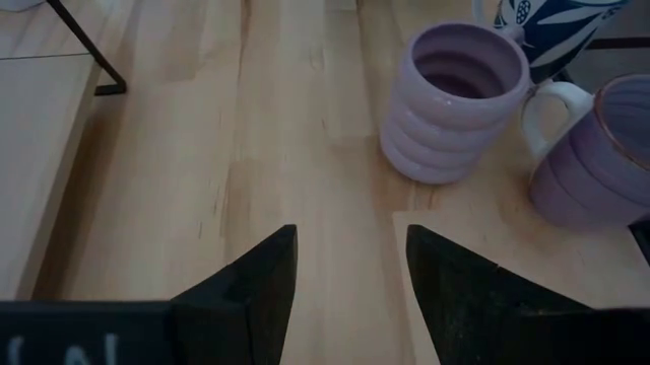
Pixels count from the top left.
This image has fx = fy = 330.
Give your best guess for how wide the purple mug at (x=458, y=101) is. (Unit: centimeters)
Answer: Close to 7.9 cm.
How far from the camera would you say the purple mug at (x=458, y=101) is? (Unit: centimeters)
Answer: Roughly 20.2 cm from the viewpoint.
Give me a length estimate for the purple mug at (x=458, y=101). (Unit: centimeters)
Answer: About 12.3 cm.
